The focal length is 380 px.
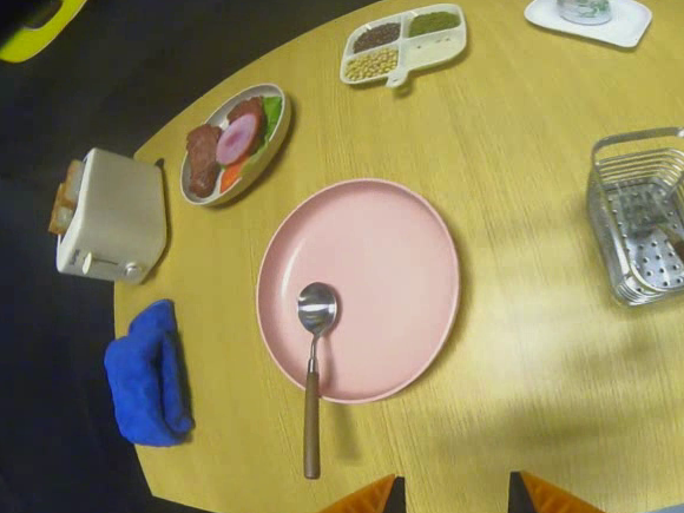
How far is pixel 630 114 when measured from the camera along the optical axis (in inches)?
9.48

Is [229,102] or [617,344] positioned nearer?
[617,344]

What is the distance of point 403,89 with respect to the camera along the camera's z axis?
14.69 inches

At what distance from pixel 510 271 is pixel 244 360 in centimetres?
28.2

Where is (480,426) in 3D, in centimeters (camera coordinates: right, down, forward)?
(9.5, 14.0, 23.4)

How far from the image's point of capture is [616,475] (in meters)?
0.166

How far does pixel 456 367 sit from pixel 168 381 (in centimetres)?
35.3

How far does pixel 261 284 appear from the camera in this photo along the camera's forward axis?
357 millimetres

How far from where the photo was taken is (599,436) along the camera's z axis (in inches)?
7.26

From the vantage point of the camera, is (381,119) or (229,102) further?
(229,102)

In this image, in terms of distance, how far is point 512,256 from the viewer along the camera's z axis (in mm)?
263

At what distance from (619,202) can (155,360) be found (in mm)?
519

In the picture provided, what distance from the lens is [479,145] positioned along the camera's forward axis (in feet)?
1.005

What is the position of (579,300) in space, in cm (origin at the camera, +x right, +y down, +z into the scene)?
(16.4, 3.1, 22.6)

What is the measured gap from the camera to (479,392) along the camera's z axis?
0.244 meters

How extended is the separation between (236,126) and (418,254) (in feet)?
1.073

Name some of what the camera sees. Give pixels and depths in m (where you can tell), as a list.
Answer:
- round yellow wooden table (543, 361): 0.227 m
- round pink plate (360, 284): 0.319 m
- square wire cutlery holder (666, 214)
- wooden-handled steel spoon (313, 361): 0.300 m

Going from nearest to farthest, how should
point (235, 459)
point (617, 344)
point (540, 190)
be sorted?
point (617, 344) → point (540, 190) → point (235, 459)
